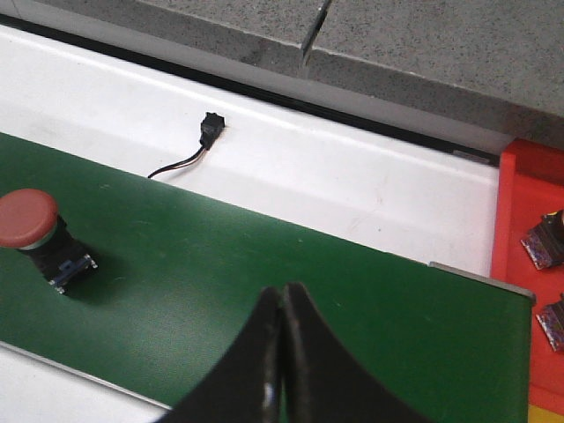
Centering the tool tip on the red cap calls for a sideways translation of 0.138m to the left.
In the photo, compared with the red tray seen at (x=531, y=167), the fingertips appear lower.
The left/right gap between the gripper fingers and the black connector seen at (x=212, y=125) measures 0.071m to the left.
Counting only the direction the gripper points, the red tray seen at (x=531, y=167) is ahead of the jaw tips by 0.317m.
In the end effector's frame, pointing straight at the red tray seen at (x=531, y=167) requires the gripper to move down.
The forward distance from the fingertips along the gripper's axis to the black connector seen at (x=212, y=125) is 0.354m.
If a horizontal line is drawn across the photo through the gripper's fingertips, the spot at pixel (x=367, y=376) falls below it.
